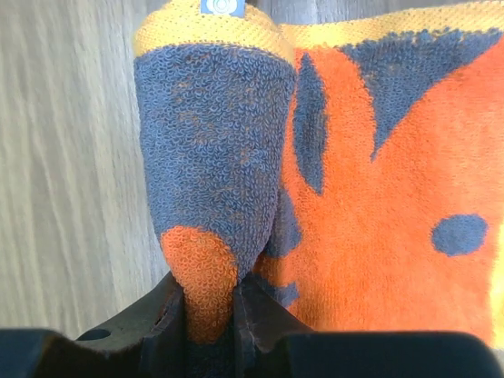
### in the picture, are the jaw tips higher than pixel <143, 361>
Yes

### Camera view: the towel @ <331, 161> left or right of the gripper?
Right

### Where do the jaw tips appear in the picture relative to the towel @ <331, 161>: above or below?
Below

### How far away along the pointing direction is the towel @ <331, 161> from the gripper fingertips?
Around 0.018m

